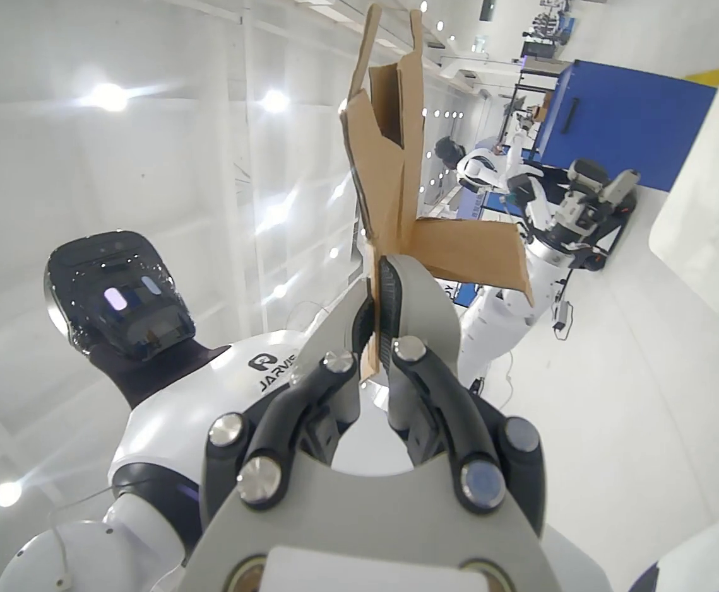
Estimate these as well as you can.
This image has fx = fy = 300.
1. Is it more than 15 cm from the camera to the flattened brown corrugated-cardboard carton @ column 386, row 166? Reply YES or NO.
NO
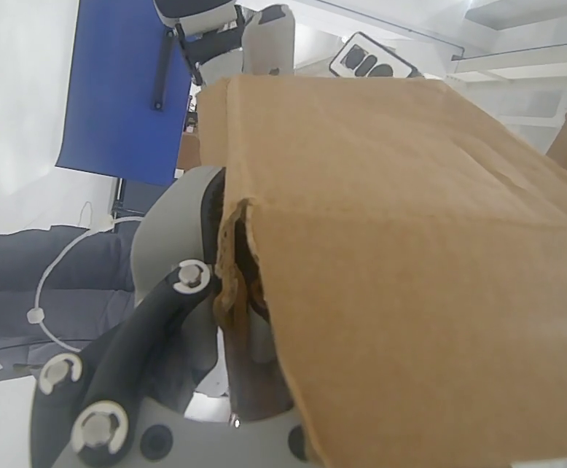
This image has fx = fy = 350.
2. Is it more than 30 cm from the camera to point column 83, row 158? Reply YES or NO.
YES
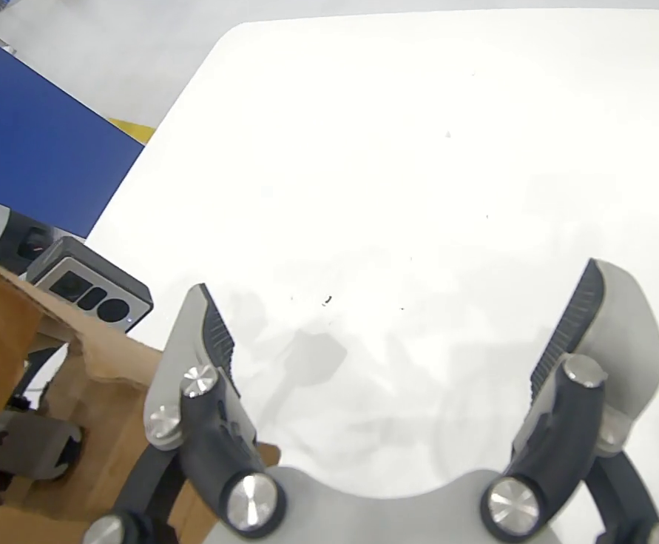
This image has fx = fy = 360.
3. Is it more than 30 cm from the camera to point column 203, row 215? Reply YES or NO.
YES
